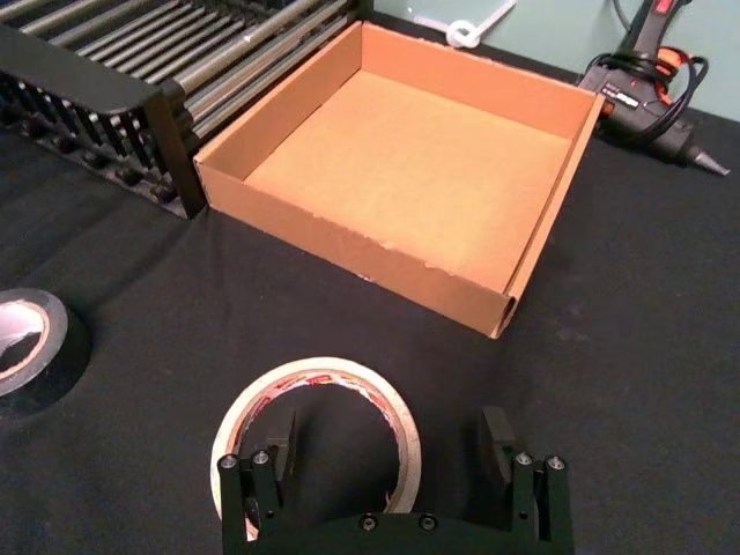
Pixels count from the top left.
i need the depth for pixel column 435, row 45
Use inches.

It's roughly 13.7 inches from the lens.

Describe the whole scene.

An open, shallow cardboard box sits on a dark surface, with a black rack holding metal bars to its left and a dark corded tool with orange parts to its right. Nearer the camera are a pale roll of tape and, at the left edge, a darker roll. Black gripper jaws show at the bottom, around and beside the pale roll.

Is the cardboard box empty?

Yes, it's empty.

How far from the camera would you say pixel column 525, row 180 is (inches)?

The camera is 12.5 inches from pixel column 525, row 180.

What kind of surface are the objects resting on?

A black cloth-like surface

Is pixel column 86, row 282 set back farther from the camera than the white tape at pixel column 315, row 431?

yes

